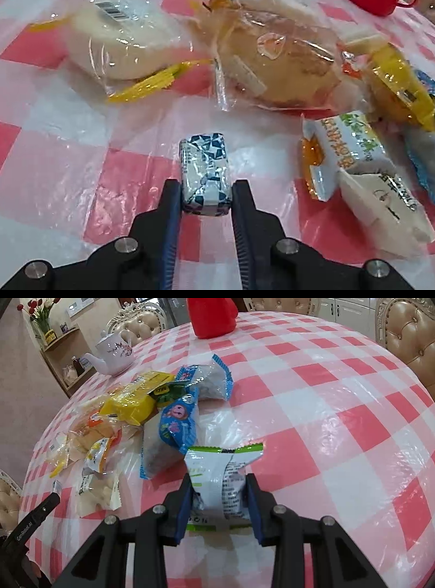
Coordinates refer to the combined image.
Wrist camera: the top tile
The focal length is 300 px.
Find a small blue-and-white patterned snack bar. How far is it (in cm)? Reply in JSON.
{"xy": [203, 173], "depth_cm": 11.9}
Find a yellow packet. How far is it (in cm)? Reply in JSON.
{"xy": [401, 87], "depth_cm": 18.3}
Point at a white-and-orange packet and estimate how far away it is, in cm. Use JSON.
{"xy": [346, 150], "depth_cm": 15.2}
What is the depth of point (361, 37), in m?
0.245
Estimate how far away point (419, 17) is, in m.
0.614
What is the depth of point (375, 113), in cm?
21.2
